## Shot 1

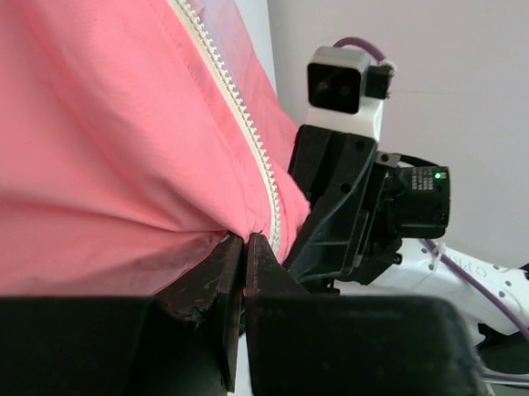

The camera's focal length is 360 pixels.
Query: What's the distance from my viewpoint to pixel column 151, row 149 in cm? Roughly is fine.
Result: 13 cm
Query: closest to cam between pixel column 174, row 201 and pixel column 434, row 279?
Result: pixel column 174, row 201
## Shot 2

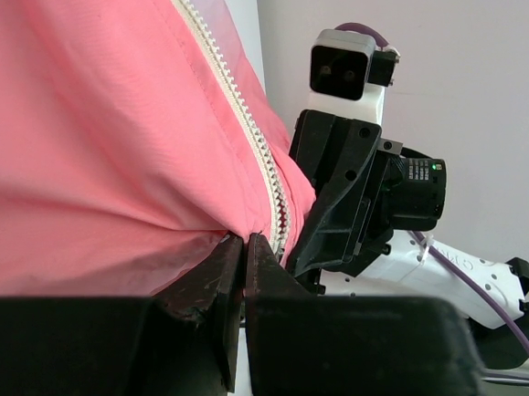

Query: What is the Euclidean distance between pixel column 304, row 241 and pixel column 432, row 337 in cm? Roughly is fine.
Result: 17 cm
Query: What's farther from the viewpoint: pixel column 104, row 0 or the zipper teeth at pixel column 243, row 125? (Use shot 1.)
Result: the zipper teeth at pixel column 243, row 125
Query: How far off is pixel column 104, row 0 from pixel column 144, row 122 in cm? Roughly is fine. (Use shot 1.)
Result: 4 cm
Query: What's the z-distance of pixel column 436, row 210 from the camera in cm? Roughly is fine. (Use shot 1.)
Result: 31 cm
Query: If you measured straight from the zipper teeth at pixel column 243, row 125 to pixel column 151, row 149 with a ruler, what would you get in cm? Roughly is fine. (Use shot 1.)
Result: 4 cm
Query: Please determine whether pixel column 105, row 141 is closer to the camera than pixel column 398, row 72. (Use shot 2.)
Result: yes
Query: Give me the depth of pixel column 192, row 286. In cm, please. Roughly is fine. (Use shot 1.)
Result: 9 cm
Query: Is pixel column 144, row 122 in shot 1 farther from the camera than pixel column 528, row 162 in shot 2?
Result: no
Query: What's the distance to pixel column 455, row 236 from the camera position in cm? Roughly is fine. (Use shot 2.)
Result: 71 cm
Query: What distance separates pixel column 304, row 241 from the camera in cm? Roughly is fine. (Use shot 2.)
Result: 20 cm
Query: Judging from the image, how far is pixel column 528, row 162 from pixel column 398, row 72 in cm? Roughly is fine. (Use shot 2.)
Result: 29 cm
